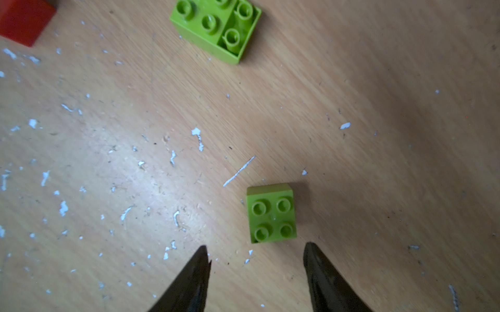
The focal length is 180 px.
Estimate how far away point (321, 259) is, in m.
0.082
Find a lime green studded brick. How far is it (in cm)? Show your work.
Pixel: (269, 199)
Edge pixels: (248, 215), (295, 210)
Apparent span = sqrt((295 - 248)^2 + (215 - 210)^2) = 47 px
Real span ≈ 3.1 cm
Depth = focal length * real span / apparent span = 180 * 3.1 / 47 = 11.9 cm
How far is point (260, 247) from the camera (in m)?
0.139
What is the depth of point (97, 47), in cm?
12.3
